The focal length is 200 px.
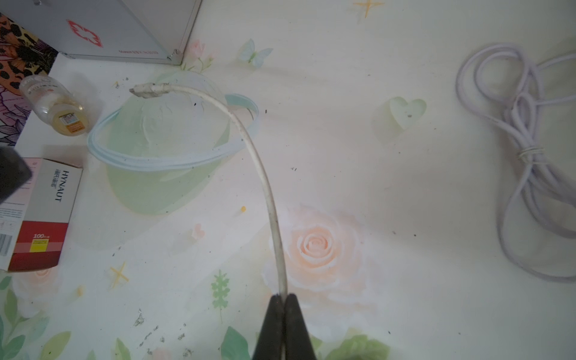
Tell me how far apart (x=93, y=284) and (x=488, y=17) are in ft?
1.745

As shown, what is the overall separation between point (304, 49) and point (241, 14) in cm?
11.5

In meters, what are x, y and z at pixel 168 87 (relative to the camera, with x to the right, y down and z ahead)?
(-0.162, -0.133, 0.285)

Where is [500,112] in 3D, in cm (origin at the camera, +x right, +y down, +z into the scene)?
(20.2, -6.6, 18.7)

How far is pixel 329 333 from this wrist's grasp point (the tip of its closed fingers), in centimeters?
12.4

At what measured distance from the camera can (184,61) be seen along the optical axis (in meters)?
0.293

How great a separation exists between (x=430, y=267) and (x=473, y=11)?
0.818 ft

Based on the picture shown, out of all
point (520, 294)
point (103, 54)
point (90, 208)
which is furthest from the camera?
point (103, 54)

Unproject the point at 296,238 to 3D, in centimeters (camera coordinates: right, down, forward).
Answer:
(1.5, 4.8, 20.9)

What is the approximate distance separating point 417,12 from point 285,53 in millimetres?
152

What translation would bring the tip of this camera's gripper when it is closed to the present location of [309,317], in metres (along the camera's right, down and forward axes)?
(0.025, 0.065, 0.097)

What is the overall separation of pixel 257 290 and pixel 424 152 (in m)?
0.210

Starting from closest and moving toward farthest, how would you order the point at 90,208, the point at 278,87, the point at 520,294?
the point at 520,294
the point at 278,87
the point at 90,208

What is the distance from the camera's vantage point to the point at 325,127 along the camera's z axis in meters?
0.225

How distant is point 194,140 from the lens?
0.263 m

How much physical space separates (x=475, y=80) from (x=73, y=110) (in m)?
0.487

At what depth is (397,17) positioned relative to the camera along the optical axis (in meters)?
0.230

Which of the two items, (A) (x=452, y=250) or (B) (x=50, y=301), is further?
(B) (x=50, y=301)

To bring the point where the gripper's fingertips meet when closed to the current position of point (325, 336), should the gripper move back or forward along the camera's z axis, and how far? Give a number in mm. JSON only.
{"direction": "forward", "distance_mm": 91}

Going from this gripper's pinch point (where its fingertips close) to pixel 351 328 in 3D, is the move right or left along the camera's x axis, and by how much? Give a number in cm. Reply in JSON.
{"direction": "right", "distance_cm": 6.2}

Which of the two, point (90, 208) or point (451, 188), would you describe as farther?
point (90, 208)

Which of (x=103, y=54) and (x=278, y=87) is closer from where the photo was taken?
(x=278, y=87)

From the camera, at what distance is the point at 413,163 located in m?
0.197

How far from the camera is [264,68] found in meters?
0.259

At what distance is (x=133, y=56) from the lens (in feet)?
0.970

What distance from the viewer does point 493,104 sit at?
190 millimetres

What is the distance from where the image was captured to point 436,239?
18.0 centimetres
